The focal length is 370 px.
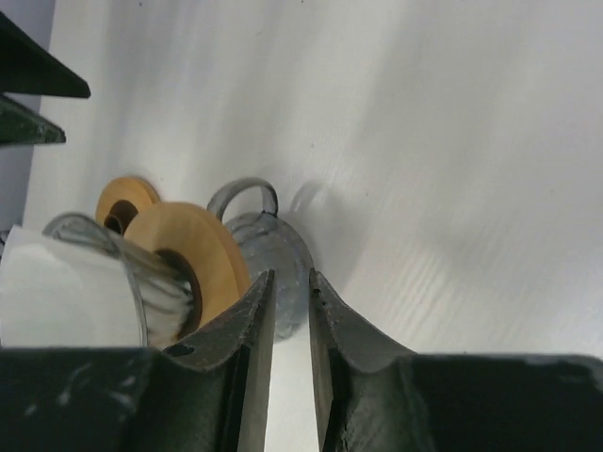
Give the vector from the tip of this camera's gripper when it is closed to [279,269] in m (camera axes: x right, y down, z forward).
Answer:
(-0.013, 0.010, 0.123)

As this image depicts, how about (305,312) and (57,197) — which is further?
(57,197)

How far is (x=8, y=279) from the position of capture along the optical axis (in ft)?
0.592

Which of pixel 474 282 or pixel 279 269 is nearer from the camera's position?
pixel 474 282

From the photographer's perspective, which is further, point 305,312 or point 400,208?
point 305,312

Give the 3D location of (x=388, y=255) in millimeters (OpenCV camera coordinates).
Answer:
(63, 19, 265)

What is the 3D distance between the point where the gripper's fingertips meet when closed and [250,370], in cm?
8.5

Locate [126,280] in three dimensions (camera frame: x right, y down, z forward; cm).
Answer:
(-8.6, 2.5, 18.0)

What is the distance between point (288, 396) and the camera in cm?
32.0

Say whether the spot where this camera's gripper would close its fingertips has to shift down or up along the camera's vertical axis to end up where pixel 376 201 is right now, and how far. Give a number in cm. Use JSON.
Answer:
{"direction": "up", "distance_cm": 4.1}

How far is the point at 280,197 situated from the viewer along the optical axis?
313 millimetres

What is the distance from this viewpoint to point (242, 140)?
0.332 metres

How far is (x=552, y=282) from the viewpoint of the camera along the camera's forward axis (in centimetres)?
21.3

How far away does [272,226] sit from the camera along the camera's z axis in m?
0.292

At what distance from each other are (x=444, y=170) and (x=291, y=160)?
0.398 feet

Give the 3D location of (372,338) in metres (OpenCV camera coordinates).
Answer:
(0.016, 0.024, 0.082)

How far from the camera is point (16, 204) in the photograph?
2.075ft

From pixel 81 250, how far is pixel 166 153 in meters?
0.227

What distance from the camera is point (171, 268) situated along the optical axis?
222mm

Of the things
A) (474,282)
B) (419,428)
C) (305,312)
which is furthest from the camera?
(305,312)

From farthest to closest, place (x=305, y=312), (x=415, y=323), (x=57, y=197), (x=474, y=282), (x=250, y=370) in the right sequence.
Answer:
1. (x=57, y=197)
2. (x=305, y=312)
3. (x=415, y=323)
4. (x=474, y=282)
5. (x=250, y=370)

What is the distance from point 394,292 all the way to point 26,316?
0.717ft

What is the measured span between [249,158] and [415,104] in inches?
5.83

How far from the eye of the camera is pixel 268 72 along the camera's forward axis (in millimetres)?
312

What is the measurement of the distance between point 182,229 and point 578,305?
23.4 cm

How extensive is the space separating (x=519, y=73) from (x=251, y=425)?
241 mm

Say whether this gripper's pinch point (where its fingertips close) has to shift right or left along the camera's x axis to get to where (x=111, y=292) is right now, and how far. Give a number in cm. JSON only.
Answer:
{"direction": "left", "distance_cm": 8.8}
